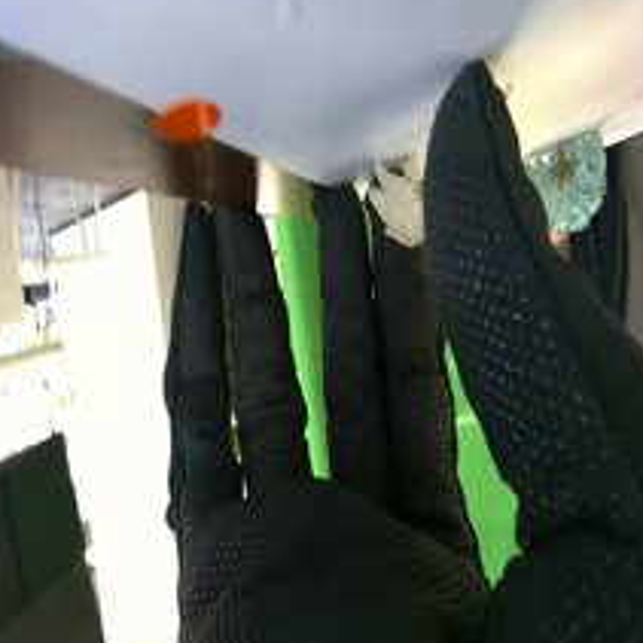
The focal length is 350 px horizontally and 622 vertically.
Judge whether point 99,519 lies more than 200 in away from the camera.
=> no
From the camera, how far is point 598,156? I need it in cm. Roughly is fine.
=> 21 cm
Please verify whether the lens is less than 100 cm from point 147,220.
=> no
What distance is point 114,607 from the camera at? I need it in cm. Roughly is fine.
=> 292 cm
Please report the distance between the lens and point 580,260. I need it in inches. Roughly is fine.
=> 27 in
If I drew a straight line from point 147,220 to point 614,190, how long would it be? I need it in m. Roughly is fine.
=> 2.79 m
